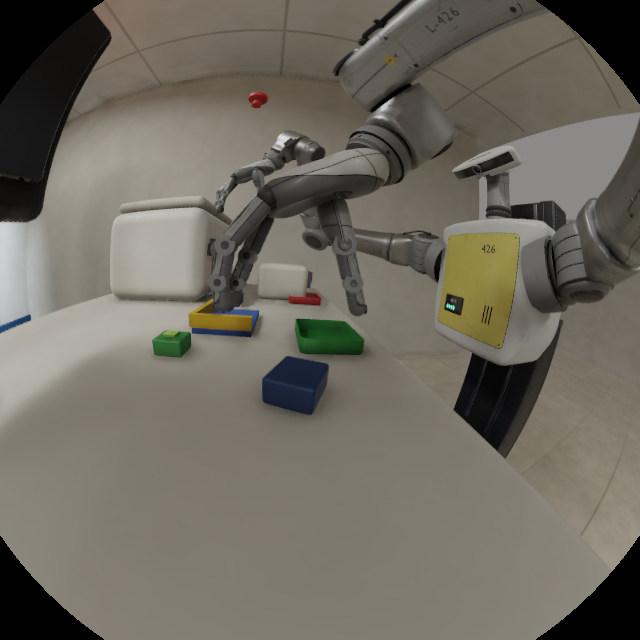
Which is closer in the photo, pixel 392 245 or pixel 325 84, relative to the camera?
pixel 392 245

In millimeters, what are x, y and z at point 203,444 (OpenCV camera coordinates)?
(-96, 102, 155)

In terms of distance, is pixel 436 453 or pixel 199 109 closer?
pixel 436 453

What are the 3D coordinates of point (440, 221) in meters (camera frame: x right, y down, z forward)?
(1.396, -1.141, 2.278)

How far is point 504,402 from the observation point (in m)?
0.450

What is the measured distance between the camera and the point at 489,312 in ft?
1.179

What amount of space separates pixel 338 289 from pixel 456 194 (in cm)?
194.0

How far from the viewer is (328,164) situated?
15.1cm

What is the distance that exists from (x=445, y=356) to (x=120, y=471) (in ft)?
10.296

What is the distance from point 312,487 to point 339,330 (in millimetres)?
386

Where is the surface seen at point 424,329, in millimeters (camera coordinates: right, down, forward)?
(1248, 113, 2584)

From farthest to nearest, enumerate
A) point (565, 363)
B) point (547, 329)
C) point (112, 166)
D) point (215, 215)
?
point (565, 363)
point (112, 166)
point (215, 215)
point (547, 329)

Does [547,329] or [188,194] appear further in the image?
[188,194]

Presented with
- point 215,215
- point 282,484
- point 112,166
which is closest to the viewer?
point 282,484

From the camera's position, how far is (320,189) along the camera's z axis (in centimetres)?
16.0

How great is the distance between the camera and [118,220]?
0.527 metres

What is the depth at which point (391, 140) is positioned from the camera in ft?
0.482

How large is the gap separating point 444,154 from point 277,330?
10.058 ft

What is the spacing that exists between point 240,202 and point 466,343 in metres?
2.164

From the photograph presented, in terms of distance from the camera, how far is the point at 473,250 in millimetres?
394

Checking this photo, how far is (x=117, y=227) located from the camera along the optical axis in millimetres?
529

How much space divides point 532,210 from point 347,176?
57.6 cm

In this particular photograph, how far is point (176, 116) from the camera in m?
1.477
